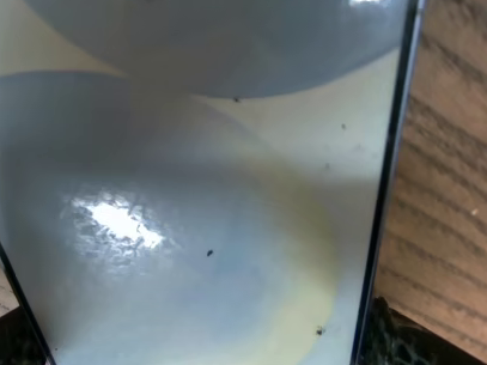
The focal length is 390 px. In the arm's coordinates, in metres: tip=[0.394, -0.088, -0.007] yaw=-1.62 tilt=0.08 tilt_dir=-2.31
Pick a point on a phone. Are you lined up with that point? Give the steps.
Phone: at (168, 103)
Where the gripper would land: (204, 324)
Offset right in the picture: about -0.007 m
Offset up in the picture: about 0.056 m
Picture right, in the arm's axes = (cos(yaw), sin(yaw)) = (cos(-1.62), sin(-1.62)) = (-0.049, -0.999)
Picture up, in the arm's axes = (-sin(yaw), cos(yaw)) = (0.999, -0.049)
Move = offset right * picture right + offset up * picture up = -0.007 * (-0.049, -0.999) + 0.056 * (0.999, -0.049) = (0.056, 0.004) m
Goal = tip + move = (0.394, -0.088) + (0.056, 0.004) = (0.450, -0.084) m
Distance to move = sqrt(0.056^2 + 0.004^2) = 0.056 m
Lined up (within 0.02 m)? 0.056 >= 0.02, so no
